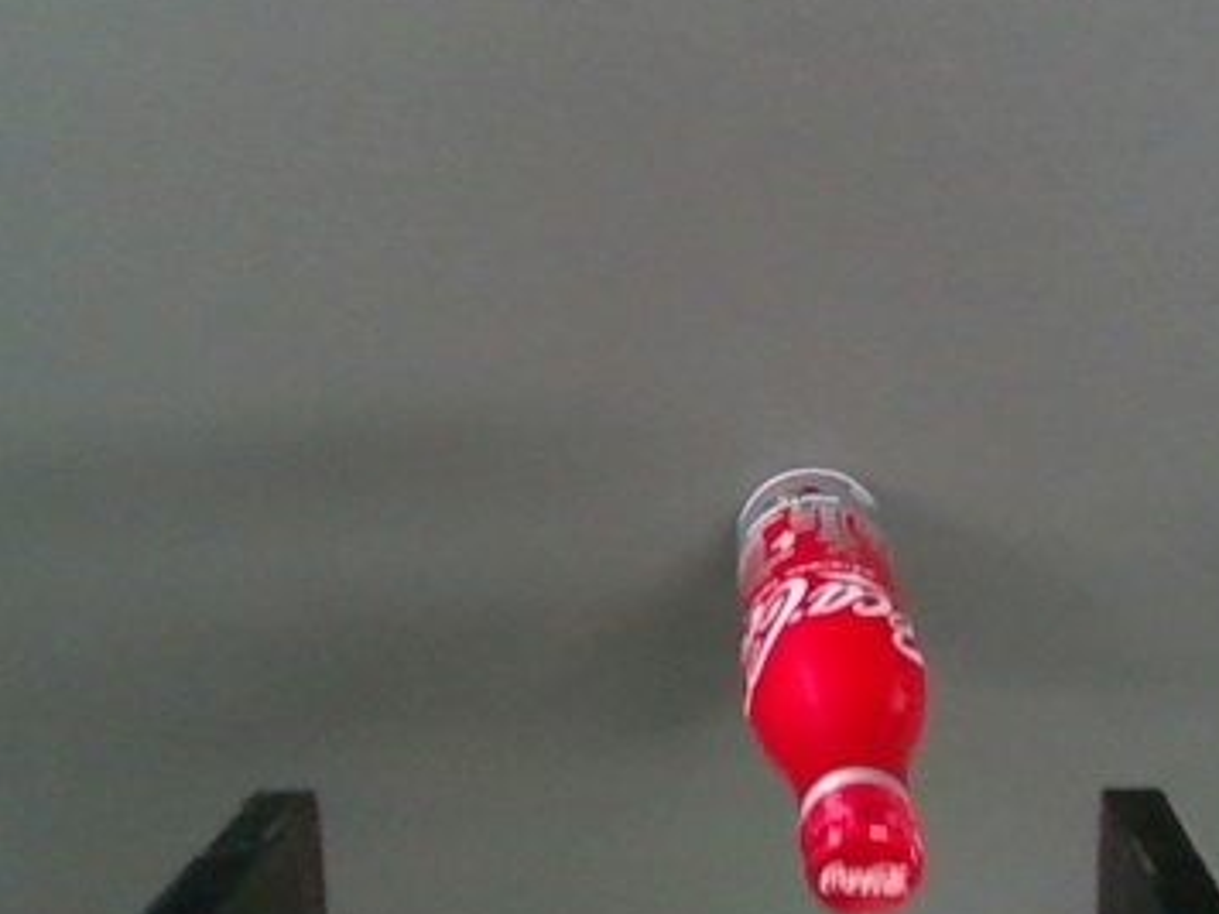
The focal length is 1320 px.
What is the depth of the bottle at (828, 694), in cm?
35.5
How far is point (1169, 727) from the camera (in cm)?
50.2
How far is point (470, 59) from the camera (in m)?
0.419
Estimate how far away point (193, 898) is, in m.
0.117
